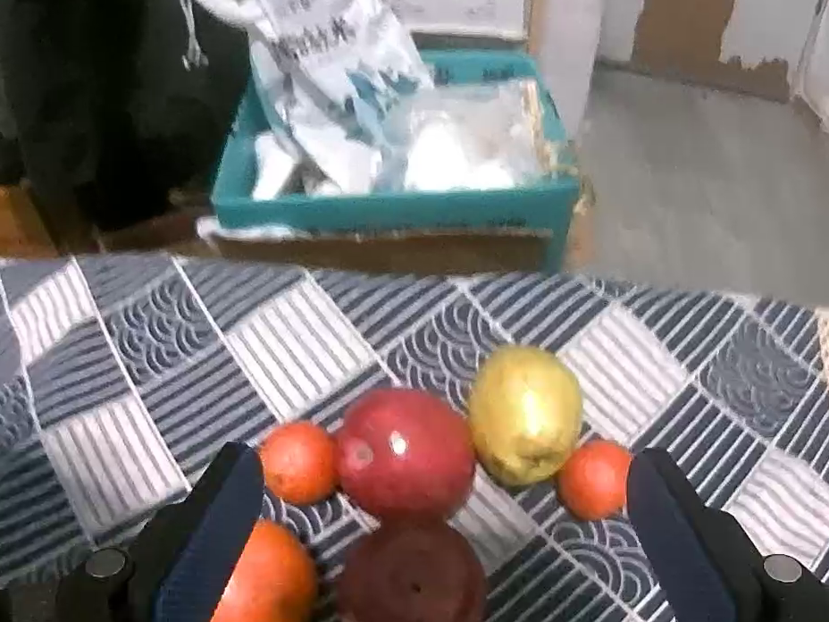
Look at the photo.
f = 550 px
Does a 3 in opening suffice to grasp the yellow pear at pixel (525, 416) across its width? Yes
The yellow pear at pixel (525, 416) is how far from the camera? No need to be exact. ~0.27 m
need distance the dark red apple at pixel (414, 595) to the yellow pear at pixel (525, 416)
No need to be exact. ~0.10 m
